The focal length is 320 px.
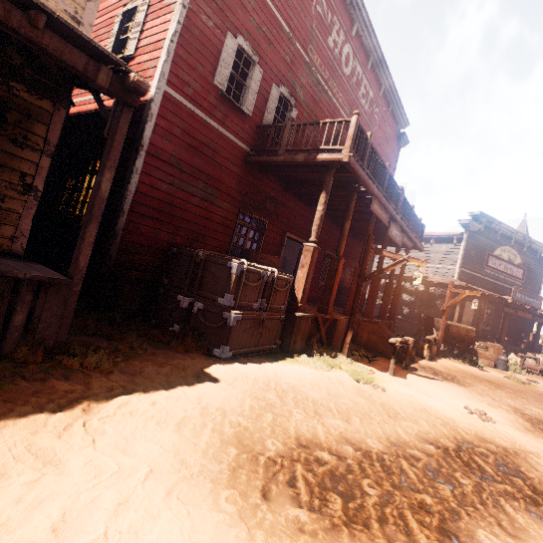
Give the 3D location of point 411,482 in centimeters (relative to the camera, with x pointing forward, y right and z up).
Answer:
(331, 145, -216)

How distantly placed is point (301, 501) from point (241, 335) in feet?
12.0

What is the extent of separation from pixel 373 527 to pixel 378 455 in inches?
49.1

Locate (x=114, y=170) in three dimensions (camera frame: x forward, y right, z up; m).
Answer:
(4.43, -2.16, 1.39)

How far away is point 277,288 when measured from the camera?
7035mm

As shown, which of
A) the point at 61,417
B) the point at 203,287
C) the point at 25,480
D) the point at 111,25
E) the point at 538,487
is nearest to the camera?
the point at 25,480

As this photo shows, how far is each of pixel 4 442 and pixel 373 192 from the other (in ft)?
28.3

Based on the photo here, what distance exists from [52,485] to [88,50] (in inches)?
177

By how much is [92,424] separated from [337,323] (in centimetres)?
724

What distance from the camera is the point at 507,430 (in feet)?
18.9

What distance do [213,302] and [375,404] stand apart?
3.35m

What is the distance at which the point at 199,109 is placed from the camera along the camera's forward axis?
24.9 ft

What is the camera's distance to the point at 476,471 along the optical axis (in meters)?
3.88

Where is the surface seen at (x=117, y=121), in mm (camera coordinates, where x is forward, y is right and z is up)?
(4363, -2099, 2061)

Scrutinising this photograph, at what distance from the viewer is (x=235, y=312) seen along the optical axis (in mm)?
5781

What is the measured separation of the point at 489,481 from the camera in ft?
12.2

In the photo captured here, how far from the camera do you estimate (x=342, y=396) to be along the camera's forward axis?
5.47m

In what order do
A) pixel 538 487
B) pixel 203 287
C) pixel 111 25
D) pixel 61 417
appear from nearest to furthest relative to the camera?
pixel 61 417
pixel 538 487
pixel 203 287
pixel 111 25

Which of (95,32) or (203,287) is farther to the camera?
(95,32)

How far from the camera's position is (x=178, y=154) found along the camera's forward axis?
7.38 m

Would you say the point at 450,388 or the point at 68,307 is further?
the point at 450,388

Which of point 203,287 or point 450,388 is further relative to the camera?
point 450,388

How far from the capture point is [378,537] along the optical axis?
2.43m
